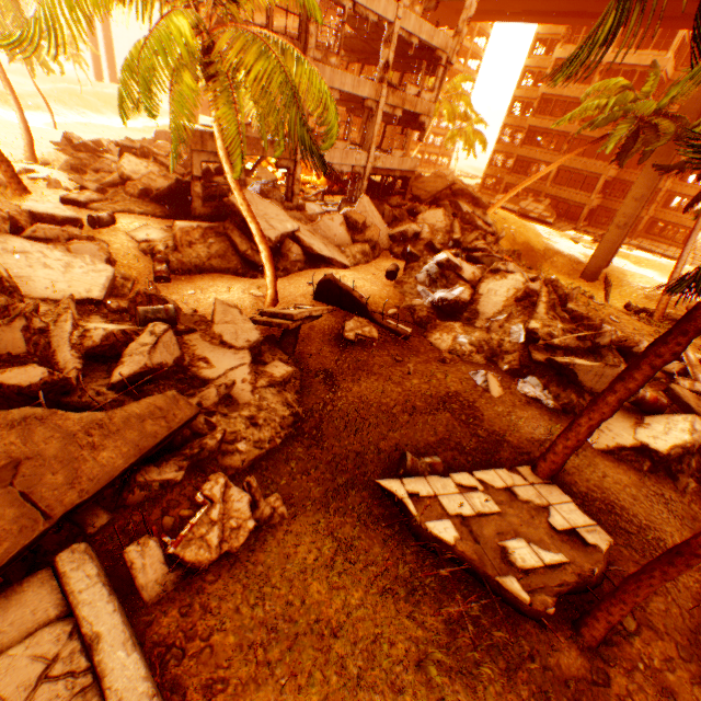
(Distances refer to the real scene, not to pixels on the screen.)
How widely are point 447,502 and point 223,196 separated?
1470cm

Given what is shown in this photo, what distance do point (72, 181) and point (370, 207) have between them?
1478cm

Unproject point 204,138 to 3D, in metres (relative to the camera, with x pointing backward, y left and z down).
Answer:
(-12.90, 5.38, -7.80)

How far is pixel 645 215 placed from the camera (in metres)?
39.1

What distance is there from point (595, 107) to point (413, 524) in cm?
2510

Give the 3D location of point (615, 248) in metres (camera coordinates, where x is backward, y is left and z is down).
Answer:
(-27.47, -20.73, -8.03)

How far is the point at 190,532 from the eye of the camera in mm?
4816

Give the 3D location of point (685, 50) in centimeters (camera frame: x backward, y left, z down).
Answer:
(-3391, -3237, -2898)

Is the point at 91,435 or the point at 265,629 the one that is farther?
the point at 91,435

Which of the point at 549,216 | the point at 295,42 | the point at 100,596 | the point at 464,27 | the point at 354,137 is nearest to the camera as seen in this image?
the point at 100,596

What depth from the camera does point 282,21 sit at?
55625 mm

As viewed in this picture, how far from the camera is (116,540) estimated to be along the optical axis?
4.96m

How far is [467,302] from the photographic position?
13.4 meters

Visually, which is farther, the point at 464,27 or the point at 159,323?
the point at 464,27

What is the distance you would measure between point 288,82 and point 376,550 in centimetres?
897

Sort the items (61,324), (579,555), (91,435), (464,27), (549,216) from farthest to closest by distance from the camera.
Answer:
(549,216) > (464,27) > (61,324) > (579,555) > (91,435)

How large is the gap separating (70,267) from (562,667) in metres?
13.9

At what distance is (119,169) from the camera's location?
55.3ft

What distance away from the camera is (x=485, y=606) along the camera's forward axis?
5516mm

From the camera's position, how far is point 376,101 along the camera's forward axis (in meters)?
17.7

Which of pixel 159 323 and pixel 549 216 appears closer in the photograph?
pixel 159 323

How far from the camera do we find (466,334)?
12.2 m

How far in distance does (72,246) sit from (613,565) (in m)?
16.3
